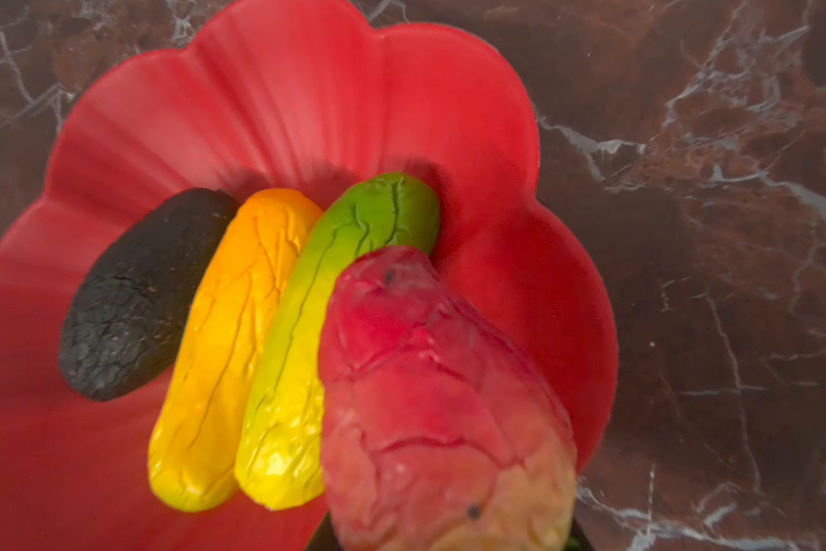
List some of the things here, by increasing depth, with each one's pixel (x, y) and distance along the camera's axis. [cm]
- green yellow cucumber: [277, 464]; 13.1 cm
- orange yellow cucumber: [194, 442]; 14.6 cm
- black avocado: [123, 327]; 15.5 cm

